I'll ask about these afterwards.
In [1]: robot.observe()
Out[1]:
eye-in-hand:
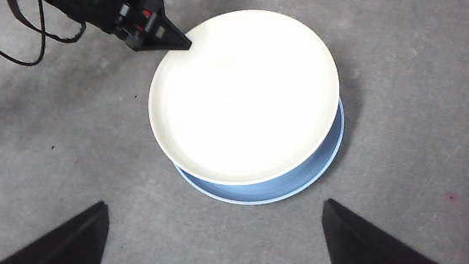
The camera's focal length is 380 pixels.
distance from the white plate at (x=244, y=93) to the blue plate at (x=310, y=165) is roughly 10 centimetres
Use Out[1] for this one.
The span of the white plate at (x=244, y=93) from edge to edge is 20 centimetres.
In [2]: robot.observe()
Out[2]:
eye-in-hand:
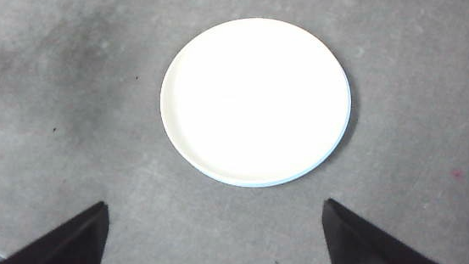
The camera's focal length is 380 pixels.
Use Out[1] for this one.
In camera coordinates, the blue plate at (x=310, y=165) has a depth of 39 centimetres.
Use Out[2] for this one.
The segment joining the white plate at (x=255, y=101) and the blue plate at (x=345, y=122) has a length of 10 centimetres.
